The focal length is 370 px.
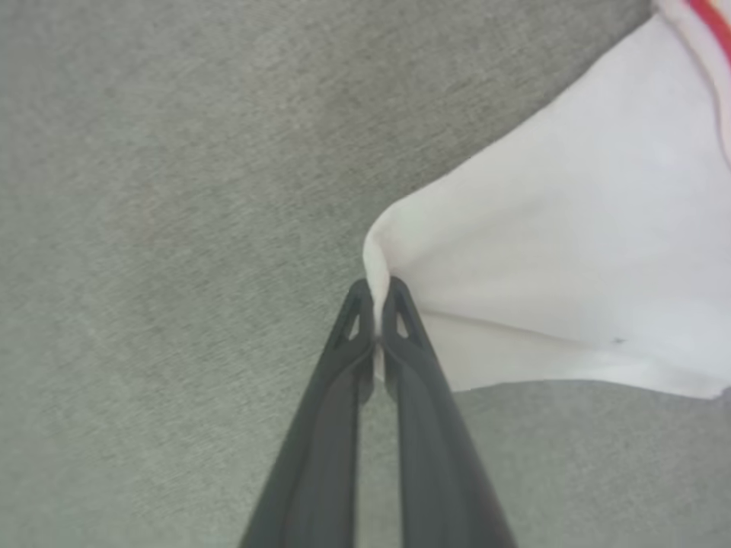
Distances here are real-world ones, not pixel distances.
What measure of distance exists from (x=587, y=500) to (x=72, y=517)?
21.9cm

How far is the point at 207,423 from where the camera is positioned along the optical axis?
0.474ft

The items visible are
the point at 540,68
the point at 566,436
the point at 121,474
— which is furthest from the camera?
the point at 121,474

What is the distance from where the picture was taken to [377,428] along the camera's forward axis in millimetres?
133

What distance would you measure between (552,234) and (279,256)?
0.087 m

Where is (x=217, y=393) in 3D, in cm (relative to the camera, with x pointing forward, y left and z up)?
(14.0, 5.4, -4.4)

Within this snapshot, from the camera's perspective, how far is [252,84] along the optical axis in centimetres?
11.5

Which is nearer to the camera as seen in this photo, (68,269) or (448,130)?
(448,130)

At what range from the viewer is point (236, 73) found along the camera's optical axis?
0.380ft

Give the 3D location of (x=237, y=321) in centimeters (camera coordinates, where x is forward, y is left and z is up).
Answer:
(13.2, 4.4, -1.6)

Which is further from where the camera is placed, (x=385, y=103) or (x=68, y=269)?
(x=68, y=269)

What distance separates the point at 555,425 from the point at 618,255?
0.199 ft

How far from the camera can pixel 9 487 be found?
17.7cm

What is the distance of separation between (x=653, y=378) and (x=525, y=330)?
45 millimetres

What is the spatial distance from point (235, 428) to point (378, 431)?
2.12 inches

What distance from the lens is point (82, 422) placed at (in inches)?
6.13

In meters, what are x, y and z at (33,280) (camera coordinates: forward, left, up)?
(0.144, 0.125, -0.002)

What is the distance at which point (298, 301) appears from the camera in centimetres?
12.7

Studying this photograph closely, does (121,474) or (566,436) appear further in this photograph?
(121,474)

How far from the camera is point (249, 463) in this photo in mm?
146

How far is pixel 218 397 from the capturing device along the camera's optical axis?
0.462 feet

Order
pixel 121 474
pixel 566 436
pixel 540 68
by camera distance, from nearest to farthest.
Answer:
pixel 540 68
pixel 566 436
pixel 121 474
